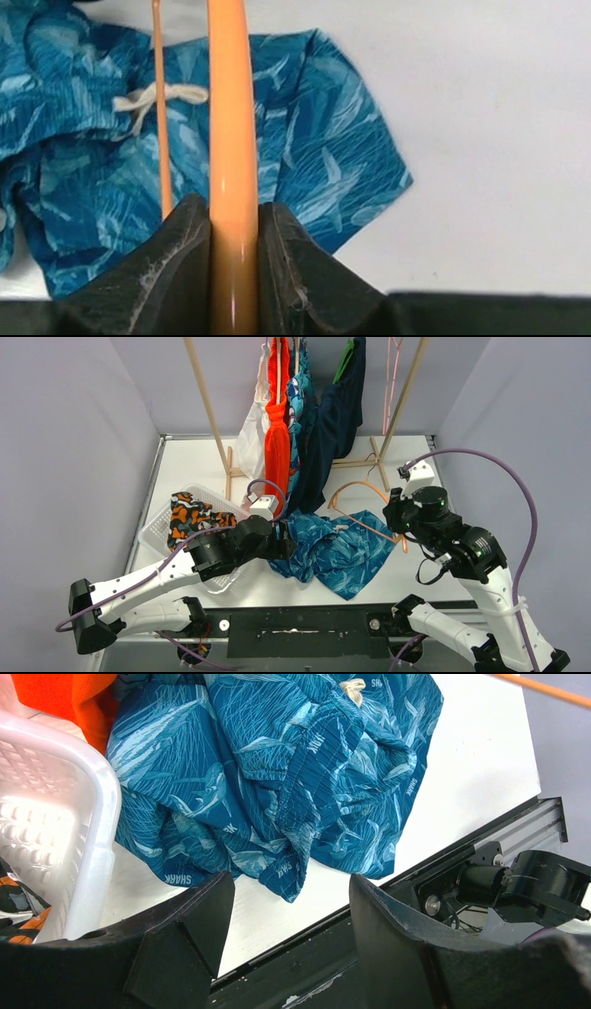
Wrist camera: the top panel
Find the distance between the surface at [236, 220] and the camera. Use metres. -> The depth is 0.118 metres.
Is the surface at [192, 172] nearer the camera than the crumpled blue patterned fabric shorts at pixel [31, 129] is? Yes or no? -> No
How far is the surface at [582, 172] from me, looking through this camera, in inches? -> It's roughly 19.0 inches from the lens.
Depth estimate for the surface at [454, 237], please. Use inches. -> Its depth is about 18.4 inches.
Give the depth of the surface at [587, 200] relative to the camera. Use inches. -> Estimated at 18.9 inches.
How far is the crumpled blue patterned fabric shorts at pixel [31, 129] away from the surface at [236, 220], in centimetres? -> Close to 26.3 centimetres.
